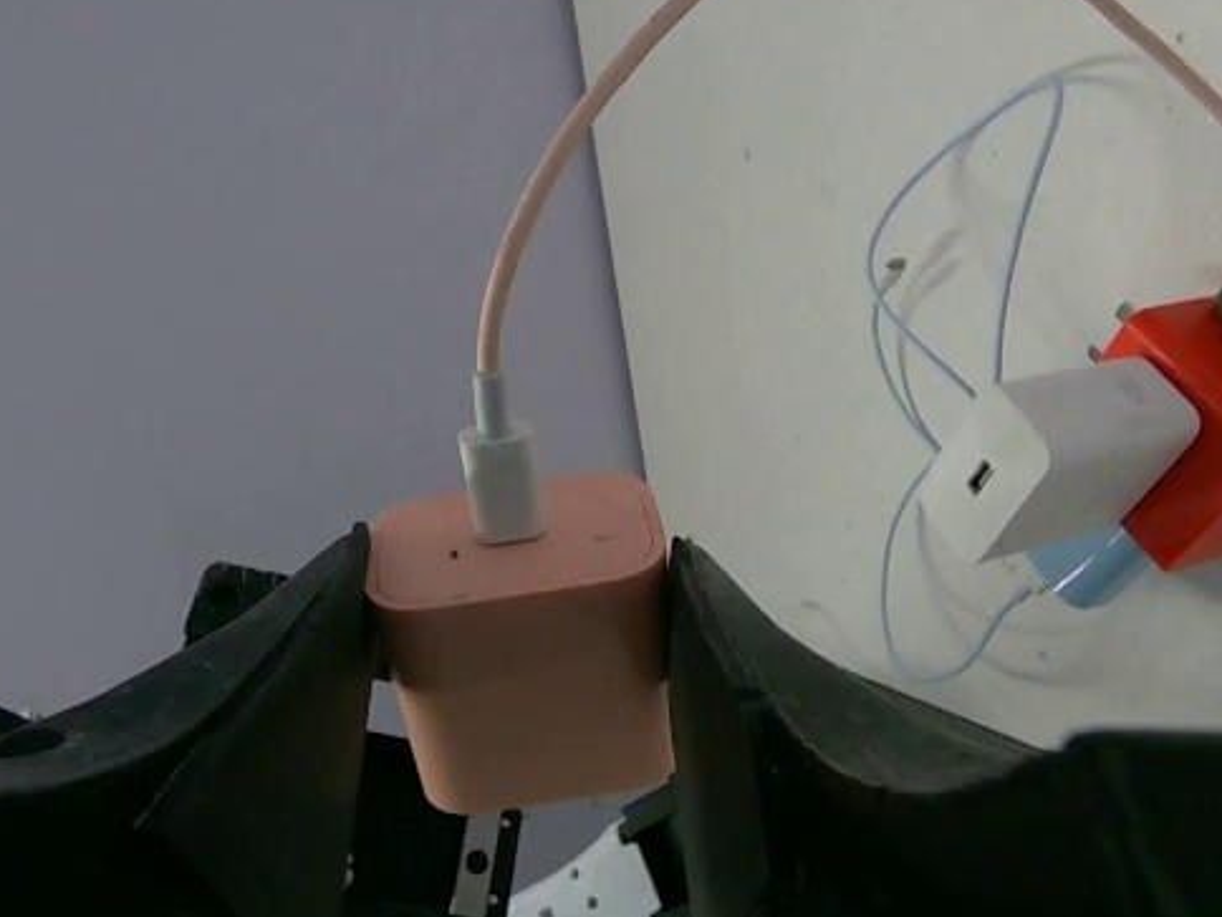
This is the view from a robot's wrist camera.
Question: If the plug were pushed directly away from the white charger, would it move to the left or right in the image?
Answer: left

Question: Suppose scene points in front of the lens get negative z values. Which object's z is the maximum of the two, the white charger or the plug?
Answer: the plug

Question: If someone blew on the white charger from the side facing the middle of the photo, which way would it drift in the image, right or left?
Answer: right

